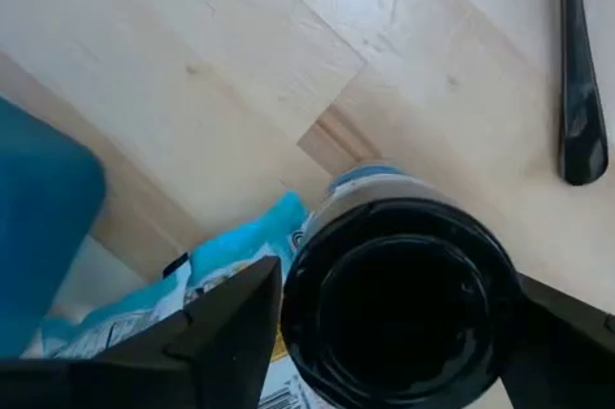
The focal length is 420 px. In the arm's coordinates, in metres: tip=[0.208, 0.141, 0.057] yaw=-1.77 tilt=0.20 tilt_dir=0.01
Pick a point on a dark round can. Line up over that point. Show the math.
Dark round can: pixel (399, 309)
Spot straight below the gripper: (382, 276)
Error right in the picture ~ 0.001 m
Error up in the picture ~ 0.004 m
Picture right, in the arm's axes = (cos(yaw), sin(yaw)) = (cos(-1.77), sin(-1.77)) = (-0.198, -0.980)
Picture up, in the arm's axes = (-sin(yaw), cos(yaw)) = (0.980, -0.198)
Move = error right * picture right + error up * picture up = 0.001 * (-0.198, -0.980) + 0.004 * (0.980, -0.198) = (0.004, -0.002) m
Goal = tip + move = (0.208, 0.141) + (0.004, -0.002) = (0.212, 0.139) m
Distance to move = sqrt(0.004**2 + (-0.002)**2) = 0.004 m
Lined up to begin with (within 0.02 m)? 0.004 < 0.02, so yes
